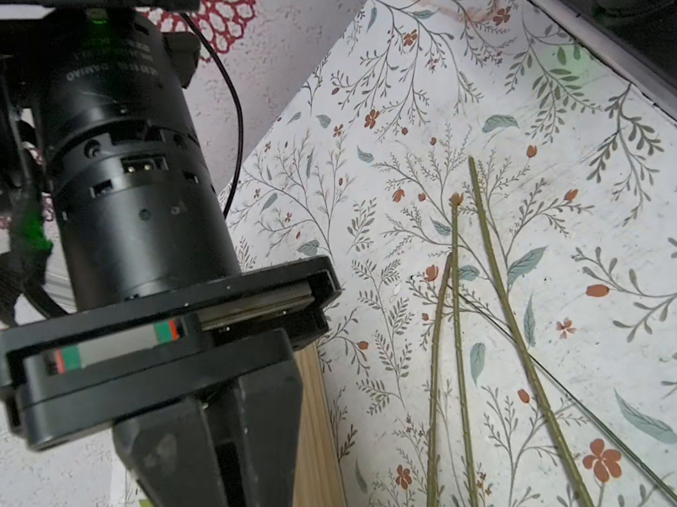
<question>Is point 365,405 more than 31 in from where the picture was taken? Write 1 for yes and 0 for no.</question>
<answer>0</answer>
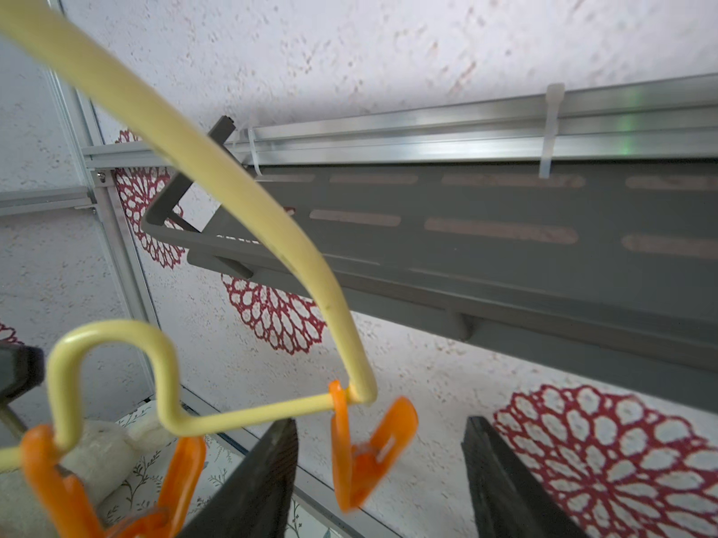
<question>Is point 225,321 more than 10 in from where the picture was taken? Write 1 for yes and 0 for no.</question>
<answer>1</answer>
